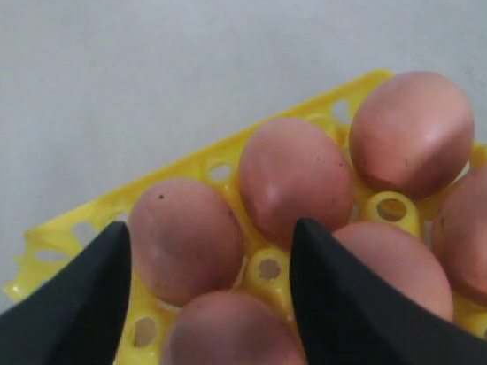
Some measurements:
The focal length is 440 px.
Which way is the egg seen at x=413, y=128 from the fingertips, left or right, and how far?
Answer: Probably 2.8 in right.
if the hand moves 3.6 in straight ahead, does it still fall short of the egg seen at x=413, y=128
Answer: No
